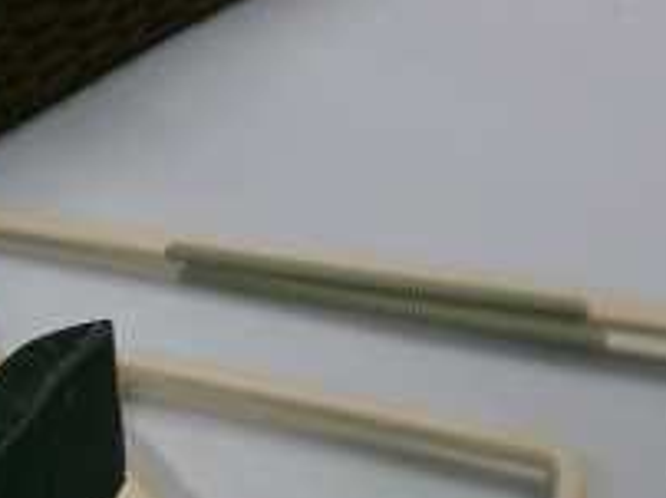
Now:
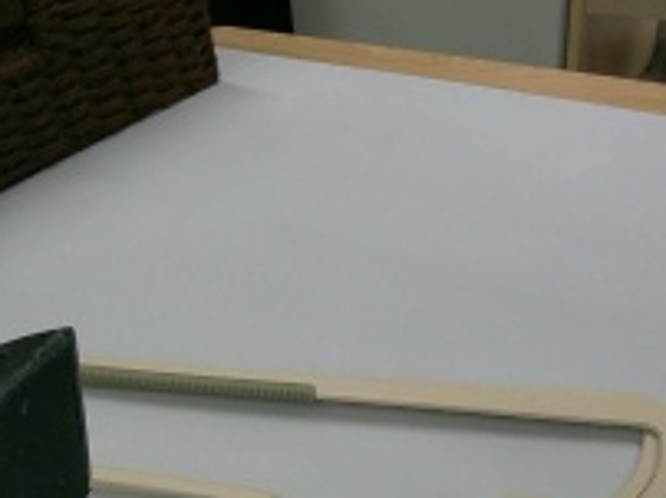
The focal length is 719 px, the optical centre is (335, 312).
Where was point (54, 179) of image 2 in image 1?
[208, 37]
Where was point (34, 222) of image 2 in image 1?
[195, 88]
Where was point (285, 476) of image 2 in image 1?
[576, 425]
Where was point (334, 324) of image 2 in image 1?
[597, 233]
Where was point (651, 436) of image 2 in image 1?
out of view
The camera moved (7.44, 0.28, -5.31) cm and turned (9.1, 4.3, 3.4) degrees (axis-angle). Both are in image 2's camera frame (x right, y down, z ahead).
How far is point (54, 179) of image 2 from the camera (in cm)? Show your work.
Same point in image 1: (208, 37)
Lens distortion: small
Corrected for the turn = (208, 37) rotated by (-9.1, -4.3, -3.4) degrees = (146, 167)
Shift in x = 146 - 54 = 92 px
Pixels from centre = 146 - 335 = -189 px
Depth = (focal length × move right - pixels from centre × move ahead) / shift = (719 × 7.44 - (-189) × (-5.31)) / 92 = (5349.36 - 1003.59) / 92 = 4345.77 / 92 = 47.2 cm
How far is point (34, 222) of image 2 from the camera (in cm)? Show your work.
Same point in image 1: (195, 88)
Lens distortion: small
Corrected for the turn = (195, 88) rotated by (-9.1, -4.3, -3.4) degrees = (134, 215)
Shift in x = 134 - 34 = 100 px
Pixels from centre = 134 - 335 = -201 px
Depth = (focal length × move right - pixels from centre × move ahead) / shift = (719 × 7.44 - (-201) × (-5.31)) / 100 = (5349.36 - 1067.31) / 100 = 4282.05 / 100 = 42.8 cm
